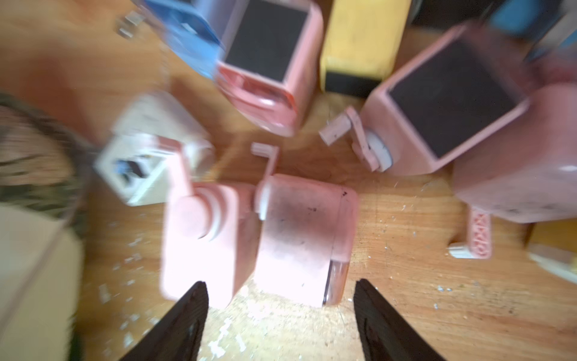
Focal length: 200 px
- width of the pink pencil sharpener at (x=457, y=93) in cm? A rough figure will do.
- 5 centimeters.
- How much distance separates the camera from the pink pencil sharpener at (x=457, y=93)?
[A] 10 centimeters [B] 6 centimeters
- [A] 10 centimeters
